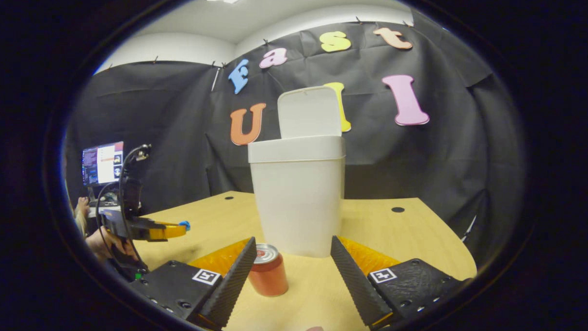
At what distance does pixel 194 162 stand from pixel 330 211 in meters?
1.165

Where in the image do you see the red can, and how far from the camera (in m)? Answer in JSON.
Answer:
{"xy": [268, 276], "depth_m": 0.166}

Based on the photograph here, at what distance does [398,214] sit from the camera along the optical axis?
0.457 meters

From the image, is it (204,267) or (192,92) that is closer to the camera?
(204,267)

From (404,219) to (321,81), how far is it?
84.7 centimetres

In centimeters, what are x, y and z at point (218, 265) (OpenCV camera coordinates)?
(-5.5, 8.0, 7.9)

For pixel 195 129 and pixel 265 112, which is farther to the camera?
pixel 195 129

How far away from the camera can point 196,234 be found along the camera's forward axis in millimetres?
399

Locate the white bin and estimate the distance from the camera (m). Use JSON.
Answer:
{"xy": [299, 195], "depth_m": 0.289}

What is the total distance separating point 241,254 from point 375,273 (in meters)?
0.099

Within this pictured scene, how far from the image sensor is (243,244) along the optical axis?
4.73 inches

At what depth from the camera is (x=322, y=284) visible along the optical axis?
0.682ft

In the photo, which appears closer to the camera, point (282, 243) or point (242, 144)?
point (282, 243)

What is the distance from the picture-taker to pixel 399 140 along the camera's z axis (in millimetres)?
569

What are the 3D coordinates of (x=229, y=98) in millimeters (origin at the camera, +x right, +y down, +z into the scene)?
(-526, -630, 1081)

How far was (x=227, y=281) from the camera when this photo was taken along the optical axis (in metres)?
0.061

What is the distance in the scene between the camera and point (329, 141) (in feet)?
0.862

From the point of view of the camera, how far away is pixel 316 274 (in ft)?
0.796

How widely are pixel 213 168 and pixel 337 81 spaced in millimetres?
1137
